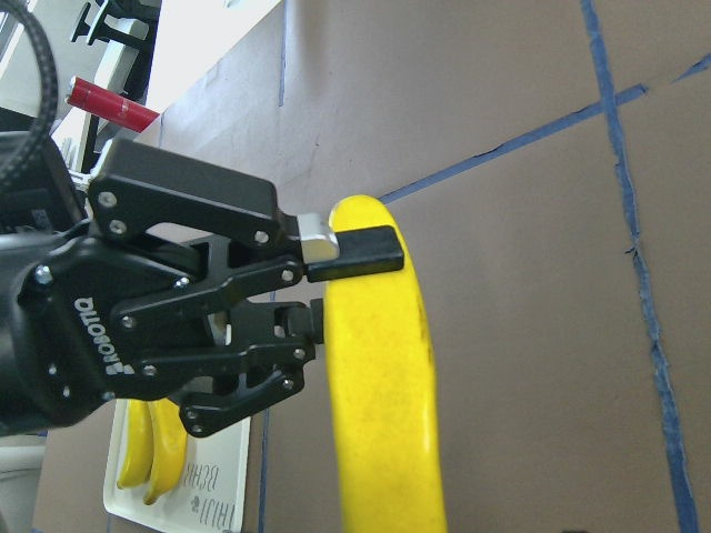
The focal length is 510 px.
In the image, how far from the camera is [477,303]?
407mm

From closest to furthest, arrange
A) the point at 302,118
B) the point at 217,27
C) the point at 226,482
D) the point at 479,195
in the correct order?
the point at 479,195 < the point at 226,482 < the point at 302,118 < the point at 217,27

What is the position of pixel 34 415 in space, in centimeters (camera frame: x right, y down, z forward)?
(-13.7, 6.4, 21.8)

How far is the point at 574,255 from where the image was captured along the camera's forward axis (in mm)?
359

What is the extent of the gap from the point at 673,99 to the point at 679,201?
7.2 centimetres

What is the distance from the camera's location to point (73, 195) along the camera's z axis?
0.252 m

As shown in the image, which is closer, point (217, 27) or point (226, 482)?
point (226, 482)

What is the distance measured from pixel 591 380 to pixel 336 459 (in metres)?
0.248

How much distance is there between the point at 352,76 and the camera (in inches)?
23.49

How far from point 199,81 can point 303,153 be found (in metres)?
0.419

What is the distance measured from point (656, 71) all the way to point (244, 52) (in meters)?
0.641

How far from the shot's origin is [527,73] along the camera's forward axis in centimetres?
42.3

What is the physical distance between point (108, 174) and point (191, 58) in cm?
121.2

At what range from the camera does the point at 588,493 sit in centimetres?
31.8

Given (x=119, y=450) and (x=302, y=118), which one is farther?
(x=119, y=450)

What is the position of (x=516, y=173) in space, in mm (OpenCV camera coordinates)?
(127, -72, 409)

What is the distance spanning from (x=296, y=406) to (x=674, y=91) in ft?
1.401

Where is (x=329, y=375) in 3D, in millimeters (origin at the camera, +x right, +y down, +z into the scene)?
(-12, 48, 220)

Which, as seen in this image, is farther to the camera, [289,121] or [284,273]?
[289,121]

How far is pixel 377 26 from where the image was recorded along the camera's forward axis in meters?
0.585

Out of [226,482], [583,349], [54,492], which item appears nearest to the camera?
[583,349]

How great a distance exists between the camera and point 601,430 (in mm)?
321

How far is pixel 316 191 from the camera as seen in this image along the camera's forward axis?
0.598 meters
